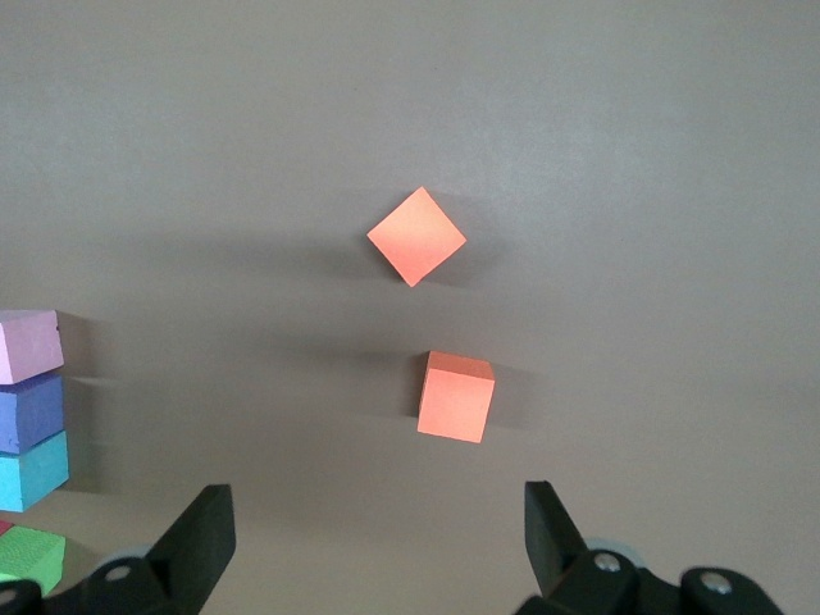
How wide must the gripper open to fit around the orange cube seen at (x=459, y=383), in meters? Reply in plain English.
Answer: From the image, the width of the orange cube seen at (x=459, y=383) is estimated at 0.060 meters.
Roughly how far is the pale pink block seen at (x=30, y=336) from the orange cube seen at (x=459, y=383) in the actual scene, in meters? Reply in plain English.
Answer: A string stretched from the pale pink block seen at (x=30, y=336) to the orange cube seen at (x=459, y=383) would measure 0.416 meters.
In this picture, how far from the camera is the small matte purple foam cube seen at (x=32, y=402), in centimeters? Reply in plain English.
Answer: The distance between the lens and the small matte purple foam cube seen at (x=32, y=402) is 48.9 centimeters.
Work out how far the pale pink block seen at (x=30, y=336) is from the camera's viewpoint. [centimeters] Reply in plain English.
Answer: The pale pink block seen at (x=30, y=336) is at a depth of 47.7 centimeters.
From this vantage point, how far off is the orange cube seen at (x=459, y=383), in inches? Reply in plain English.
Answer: In camera coordinates, the orange cube seen at (x=459, y=383) has a depth of 17.3 inches.
